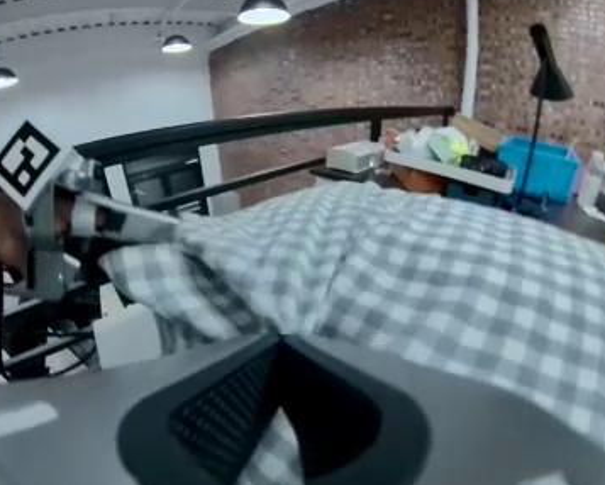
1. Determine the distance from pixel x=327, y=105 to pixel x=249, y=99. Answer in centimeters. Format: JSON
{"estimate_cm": 211.7}
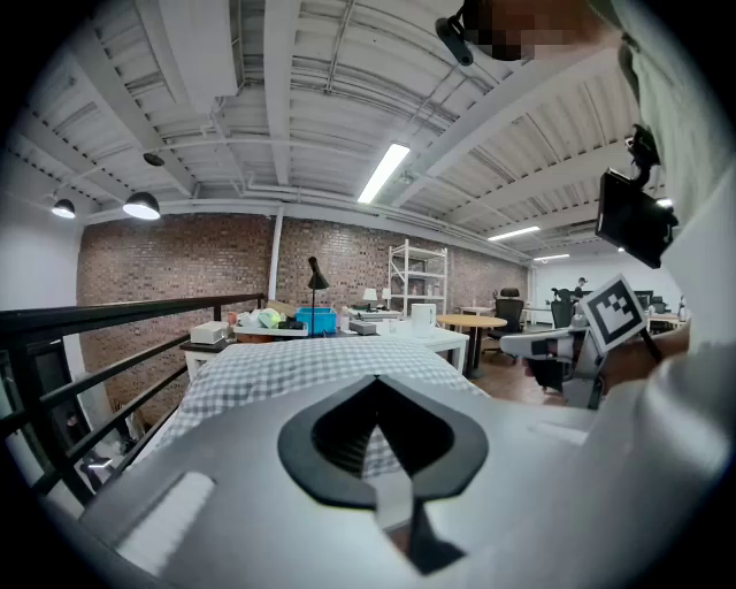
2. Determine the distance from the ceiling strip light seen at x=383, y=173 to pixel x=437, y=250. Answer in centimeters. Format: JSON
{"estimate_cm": 269.6}
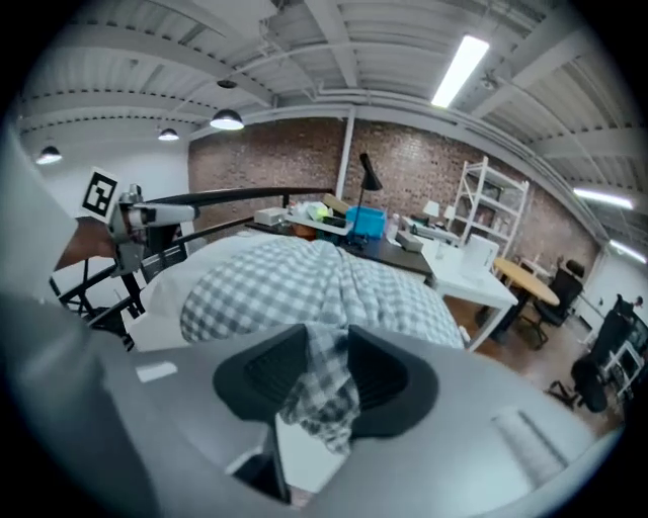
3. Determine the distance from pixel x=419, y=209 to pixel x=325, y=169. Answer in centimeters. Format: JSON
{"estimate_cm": 194.7}
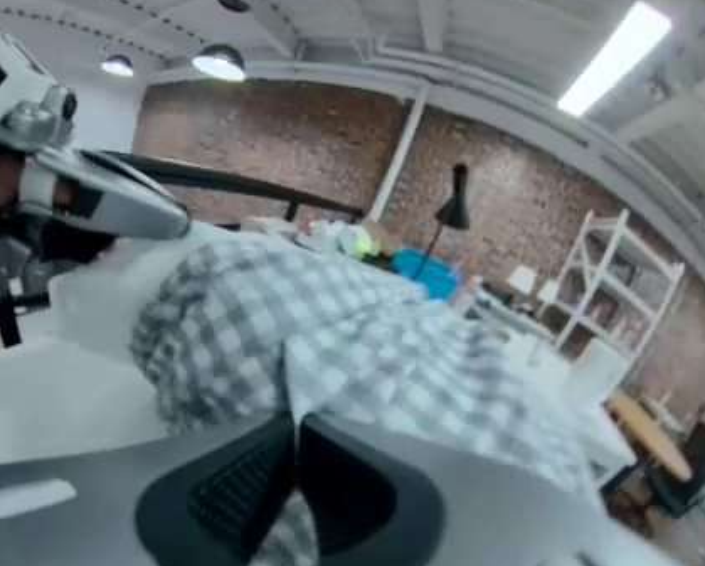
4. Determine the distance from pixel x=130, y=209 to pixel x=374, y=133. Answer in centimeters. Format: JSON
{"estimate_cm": 324.3}
